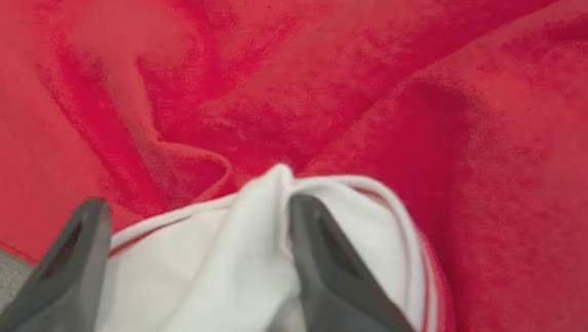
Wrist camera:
the spot at (504, 71) distance from lens = 112mm
camera-to-white cuff at (191, 318) distance = 94mm
line length the white cuff at (191, 318) to the spot at (403, 33) = 82mm
the spot at (317, 234) distance to camera = 93mm
